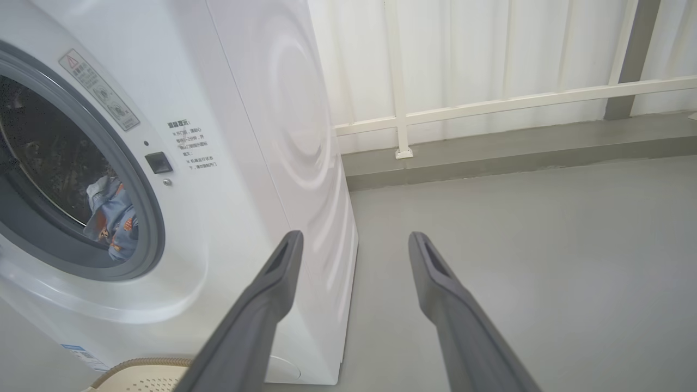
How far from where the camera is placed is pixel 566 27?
90.8 cm

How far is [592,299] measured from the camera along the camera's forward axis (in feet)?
1.764

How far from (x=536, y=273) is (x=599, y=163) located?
683 mm

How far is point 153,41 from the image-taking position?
200 mm

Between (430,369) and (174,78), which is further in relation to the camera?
(430,369)

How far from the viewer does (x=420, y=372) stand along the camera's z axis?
19.48 inches

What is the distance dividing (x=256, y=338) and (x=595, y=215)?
1006 millimetres

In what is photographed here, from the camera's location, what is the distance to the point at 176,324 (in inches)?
16.56

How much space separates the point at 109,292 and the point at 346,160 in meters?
0.996

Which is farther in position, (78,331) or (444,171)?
(444,171)

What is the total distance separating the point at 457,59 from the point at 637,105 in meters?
0.841

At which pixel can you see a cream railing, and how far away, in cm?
(490, 103), 105.8 cm

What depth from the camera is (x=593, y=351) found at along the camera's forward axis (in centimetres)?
45.5

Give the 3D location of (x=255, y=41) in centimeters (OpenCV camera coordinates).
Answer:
(-10.4, -20.2, 30.5)

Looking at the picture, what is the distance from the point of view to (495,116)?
116.8cm

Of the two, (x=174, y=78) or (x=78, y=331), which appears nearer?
(x=174, y=78)

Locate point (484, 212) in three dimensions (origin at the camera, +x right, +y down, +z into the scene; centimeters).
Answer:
(45.6, -1.5, 86.5)

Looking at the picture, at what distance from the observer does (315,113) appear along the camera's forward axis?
516 mm
